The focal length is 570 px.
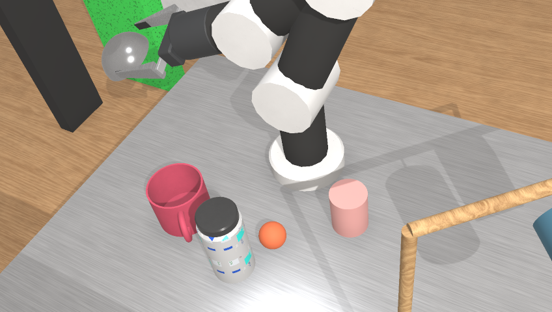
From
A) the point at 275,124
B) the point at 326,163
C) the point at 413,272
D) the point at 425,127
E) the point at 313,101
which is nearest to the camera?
the point at 413,272

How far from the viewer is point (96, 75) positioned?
2540 millimetres

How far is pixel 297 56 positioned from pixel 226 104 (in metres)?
0.384

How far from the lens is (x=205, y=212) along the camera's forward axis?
0.775 metres

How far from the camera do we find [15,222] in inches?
80.07

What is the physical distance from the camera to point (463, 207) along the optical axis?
16.80 inches

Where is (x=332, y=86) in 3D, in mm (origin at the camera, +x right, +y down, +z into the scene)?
(86, -106, 867)

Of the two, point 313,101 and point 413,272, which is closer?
point 413,272

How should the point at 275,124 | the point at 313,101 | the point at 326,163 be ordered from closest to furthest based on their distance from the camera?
the point at 313,101
the point at 275,124
the point at 326,163

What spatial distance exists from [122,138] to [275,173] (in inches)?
56.09

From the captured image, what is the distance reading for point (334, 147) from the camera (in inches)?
37.89

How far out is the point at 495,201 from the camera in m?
0.426

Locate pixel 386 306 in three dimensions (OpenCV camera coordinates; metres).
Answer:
(0.154, 0.210, 0.799)

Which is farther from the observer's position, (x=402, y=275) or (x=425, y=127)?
(x=425, y=127)

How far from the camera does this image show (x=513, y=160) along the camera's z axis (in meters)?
0.938

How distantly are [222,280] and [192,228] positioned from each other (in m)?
0.109

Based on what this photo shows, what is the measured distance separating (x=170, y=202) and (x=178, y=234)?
0.072m

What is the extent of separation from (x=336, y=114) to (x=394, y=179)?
0.185 m

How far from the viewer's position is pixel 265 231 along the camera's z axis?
0.861 m

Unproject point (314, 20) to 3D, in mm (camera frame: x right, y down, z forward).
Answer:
(47, -166, 703)

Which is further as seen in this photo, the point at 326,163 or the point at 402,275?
the point at 326,163

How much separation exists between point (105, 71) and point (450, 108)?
145.7 centimetres

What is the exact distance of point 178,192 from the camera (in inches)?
38.48
